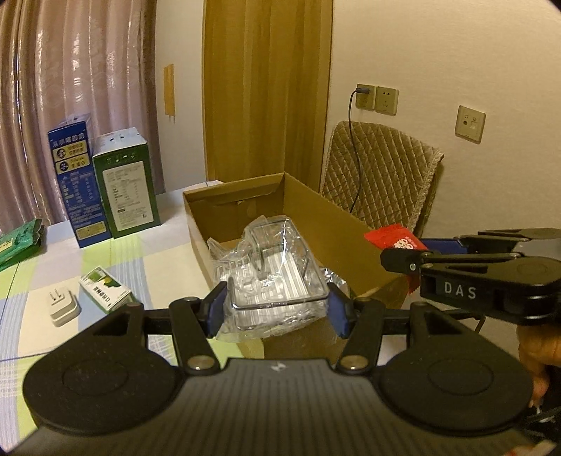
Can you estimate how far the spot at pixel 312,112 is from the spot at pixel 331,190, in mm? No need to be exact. 310 millimetres
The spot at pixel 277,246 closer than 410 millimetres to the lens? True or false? true
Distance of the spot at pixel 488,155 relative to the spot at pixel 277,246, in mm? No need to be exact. 704 millimetres
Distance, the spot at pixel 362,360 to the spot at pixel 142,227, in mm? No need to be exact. 605 millimetres
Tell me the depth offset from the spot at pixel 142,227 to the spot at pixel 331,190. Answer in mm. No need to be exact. 411 millimetres
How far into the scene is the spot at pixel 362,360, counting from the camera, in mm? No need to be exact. 60 millimetres
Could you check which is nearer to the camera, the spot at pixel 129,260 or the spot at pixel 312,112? the spot at pixel 129,260
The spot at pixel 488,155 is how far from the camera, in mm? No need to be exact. 524 millimetres
